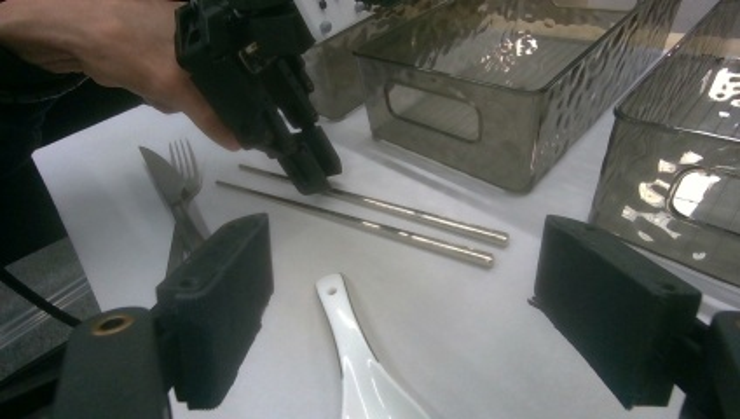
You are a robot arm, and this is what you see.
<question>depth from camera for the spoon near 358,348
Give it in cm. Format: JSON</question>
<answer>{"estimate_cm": 19.2}</answer>
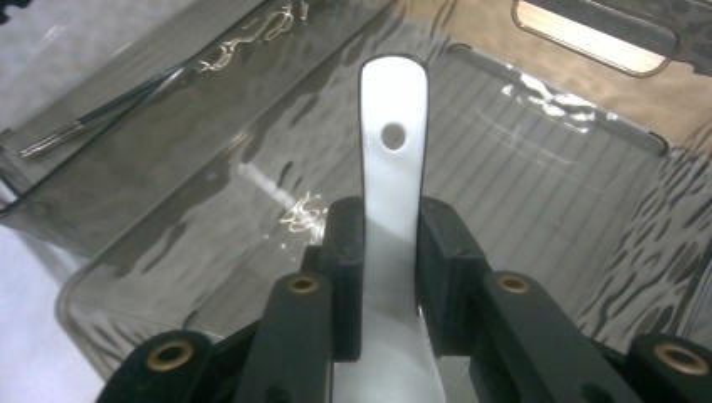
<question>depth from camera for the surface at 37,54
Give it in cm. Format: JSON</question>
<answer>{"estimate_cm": 23.7}</answer>
